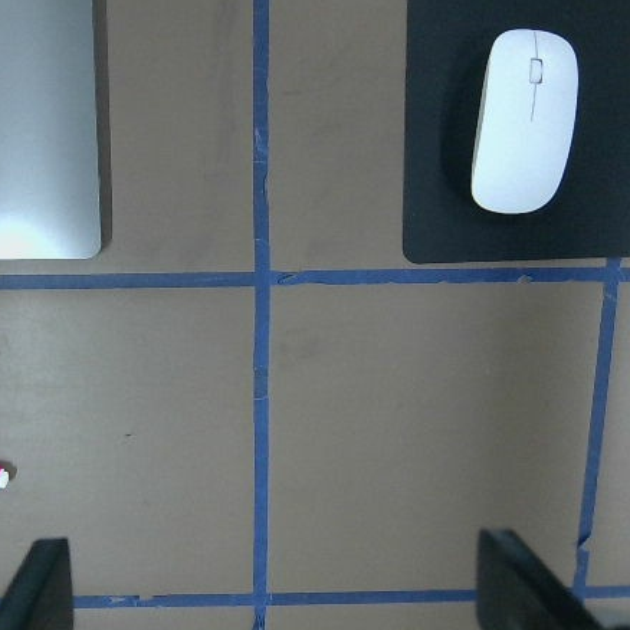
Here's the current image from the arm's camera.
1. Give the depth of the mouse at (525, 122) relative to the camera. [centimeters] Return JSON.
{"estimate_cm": 41.1}
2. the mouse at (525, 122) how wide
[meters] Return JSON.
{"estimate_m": 0.060}
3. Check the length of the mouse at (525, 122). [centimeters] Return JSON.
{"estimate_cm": 11.3}
